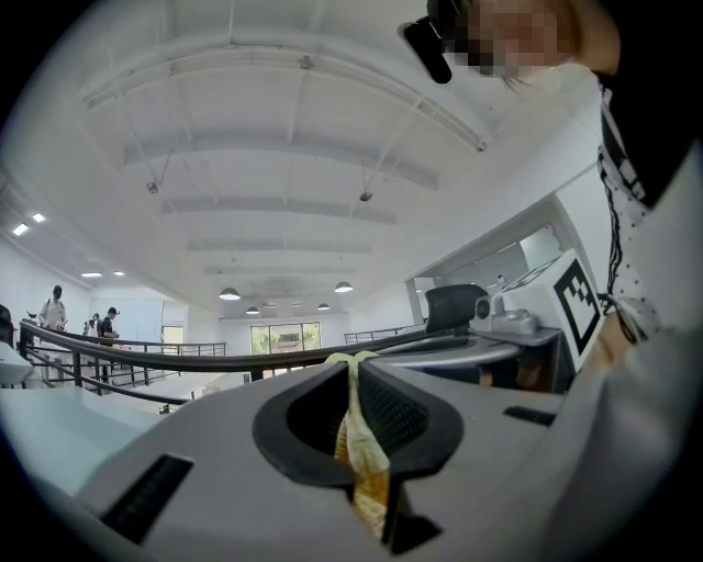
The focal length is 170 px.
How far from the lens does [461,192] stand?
2.417 metres

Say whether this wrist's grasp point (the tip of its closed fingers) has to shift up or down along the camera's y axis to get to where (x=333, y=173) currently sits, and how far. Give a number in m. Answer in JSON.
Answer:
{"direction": "up", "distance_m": 1.940}

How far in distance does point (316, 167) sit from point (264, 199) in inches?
51.78

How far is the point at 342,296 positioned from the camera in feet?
22.556

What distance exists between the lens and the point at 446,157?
229.1cm

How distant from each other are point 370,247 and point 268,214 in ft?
10.671

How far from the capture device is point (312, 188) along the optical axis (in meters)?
2.922

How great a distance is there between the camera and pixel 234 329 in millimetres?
5608

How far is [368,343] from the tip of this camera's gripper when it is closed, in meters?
0.872

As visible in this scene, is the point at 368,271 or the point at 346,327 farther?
the point at 346,327

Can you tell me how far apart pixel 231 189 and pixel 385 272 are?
14.291ft

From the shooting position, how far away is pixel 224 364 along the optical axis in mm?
620

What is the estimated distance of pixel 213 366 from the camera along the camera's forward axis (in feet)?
1.964

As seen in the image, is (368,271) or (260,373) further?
(368,271)

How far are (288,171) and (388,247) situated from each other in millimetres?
3237

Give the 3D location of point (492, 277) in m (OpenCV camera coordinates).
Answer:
(3.837, -0.062, 3.604)

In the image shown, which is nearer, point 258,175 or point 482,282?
point 258,175

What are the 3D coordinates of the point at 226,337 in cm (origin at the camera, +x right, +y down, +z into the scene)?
(-478.0, 228.5, 543.9)

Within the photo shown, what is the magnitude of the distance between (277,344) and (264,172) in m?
5.792

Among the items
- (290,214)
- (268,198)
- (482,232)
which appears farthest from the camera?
(290,214)

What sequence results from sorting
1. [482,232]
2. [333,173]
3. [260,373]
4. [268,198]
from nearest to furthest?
[260,373]
[482,232]
[333,173]
[268,198]

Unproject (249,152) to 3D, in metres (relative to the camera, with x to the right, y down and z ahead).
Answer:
(-1.393, -1.802, 1.780)

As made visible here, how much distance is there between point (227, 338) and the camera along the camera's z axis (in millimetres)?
5440

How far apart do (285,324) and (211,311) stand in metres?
2.859

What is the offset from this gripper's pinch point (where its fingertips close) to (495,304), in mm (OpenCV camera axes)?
(116, -32, 1)

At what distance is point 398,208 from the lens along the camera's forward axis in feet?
12.181

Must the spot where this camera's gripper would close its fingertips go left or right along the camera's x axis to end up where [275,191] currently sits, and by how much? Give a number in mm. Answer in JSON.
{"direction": "left", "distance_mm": 1437}
